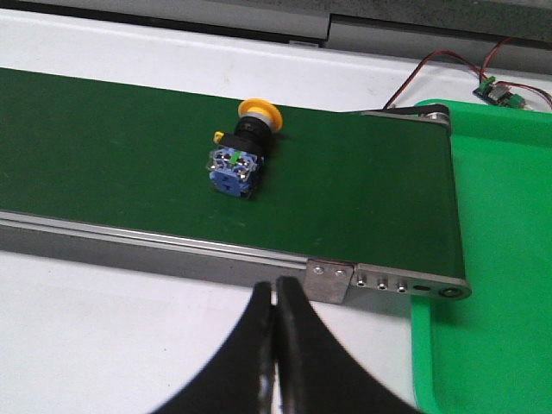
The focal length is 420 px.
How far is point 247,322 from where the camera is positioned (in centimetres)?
8.8

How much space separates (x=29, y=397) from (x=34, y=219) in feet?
0.41

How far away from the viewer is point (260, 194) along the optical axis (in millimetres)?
327

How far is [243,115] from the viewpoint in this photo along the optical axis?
1.126ft

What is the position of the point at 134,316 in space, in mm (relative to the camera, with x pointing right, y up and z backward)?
(-110, -95, -337)

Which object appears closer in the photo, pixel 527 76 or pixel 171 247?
pixel 171 247

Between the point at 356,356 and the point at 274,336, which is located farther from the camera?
the point at 356,356

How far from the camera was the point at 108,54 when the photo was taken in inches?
20.53

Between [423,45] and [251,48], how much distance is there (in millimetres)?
212

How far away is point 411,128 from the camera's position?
37.2 cm

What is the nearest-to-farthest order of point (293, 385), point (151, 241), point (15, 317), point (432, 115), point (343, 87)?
point (293, 385)
point (151, 241)
point (15, 317)
point (432, 115)
point (343, 87)

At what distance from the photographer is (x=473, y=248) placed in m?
0.38

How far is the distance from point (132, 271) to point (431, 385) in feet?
0.80

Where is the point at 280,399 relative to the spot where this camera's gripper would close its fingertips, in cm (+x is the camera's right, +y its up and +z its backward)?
(-0.1, -1.4, 2.0)

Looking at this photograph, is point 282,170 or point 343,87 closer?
point 282,170

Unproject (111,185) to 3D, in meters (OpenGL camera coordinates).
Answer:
(-0.123, 0.009, -0.324)

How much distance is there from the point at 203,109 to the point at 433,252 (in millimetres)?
222

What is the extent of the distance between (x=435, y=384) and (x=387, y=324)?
0.05 m

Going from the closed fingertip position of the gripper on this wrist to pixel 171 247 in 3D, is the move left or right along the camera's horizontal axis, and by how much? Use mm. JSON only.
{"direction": "left", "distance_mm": 77}

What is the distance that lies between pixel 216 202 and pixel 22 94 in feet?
0.68

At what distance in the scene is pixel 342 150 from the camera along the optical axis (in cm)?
35.6

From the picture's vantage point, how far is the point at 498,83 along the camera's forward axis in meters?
0.49

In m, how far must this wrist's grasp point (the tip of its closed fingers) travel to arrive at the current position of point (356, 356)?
0.24

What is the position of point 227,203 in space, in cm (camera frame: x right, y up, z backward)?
(-3.5, -0.5, -32.0)

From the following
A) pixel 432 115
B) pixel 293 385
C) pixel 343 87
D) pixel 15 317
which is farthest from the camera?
pixel 343 87

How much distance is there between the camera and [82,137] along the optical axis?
349 millimetres

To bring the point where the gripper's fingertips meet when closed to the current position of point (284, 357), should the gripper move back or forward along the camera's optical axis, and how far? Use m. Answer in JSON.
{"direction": "back", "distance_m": 0.027}
